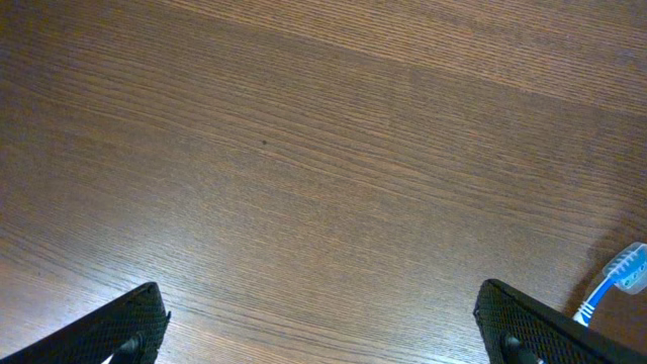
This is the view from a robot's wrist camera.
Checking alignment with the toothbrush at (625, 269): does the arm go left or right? Right
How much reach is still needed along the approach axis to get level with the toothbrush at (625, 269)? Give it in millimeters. 125 millimeters
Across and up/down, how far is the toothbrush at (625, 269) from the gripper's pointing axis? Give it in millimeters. 232 millimeters to the right, 98 millimeters down
